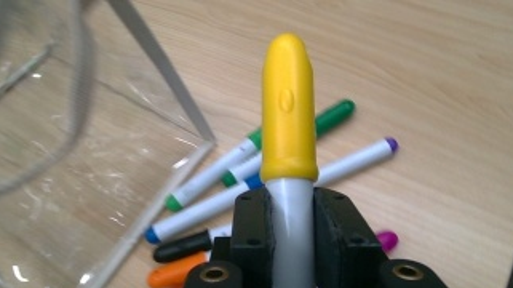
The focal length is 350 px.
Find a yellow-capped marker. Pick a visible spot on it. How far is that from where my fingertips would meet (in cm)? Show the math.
Where the fingertips would meet: pixel (287, 212), depth: about 11.2 cm
Yellow-capped marker: pixel (288, 136), depth: about 11.8 cm
Forward = object depth - fingertip depth = 11.8 - 11.2 = 0.6 cm
Right of the fingertips: about 0.1 cm
Down from the fingertips: about -2.5 cm
Straight-line distance = sqrt(forward^2 + right^2 + down^2) = sqrt(0.6^2 + 0.1^2 + (-2.5)^2) = 2.6 cm
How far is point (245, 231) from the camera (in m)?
0.084
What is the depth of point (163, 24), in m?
0.397
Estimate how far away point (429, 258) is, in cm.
25.6
